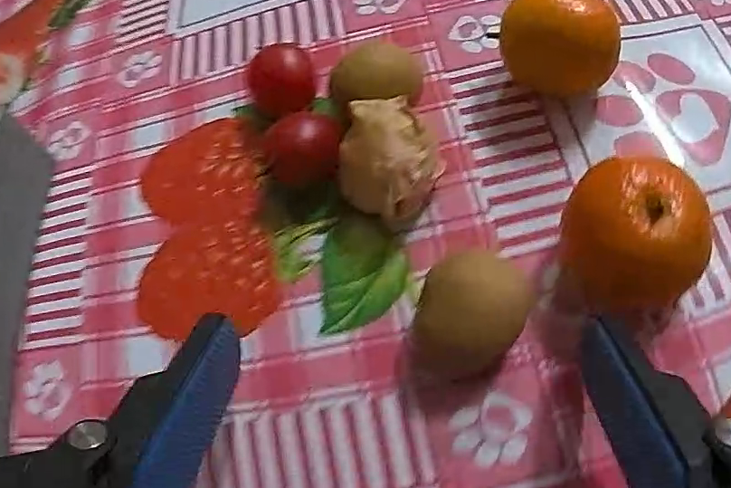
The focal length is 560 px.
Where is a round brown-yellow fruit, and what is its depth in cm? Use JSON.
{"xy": [475, 304], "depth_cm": 11.4}
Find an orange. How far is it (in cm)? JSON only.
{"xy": [560, 31], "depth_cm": 14.0}
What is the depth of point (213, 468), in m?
0.120
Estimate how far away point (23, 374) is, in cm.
13.5
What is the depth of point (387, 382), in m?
0.127
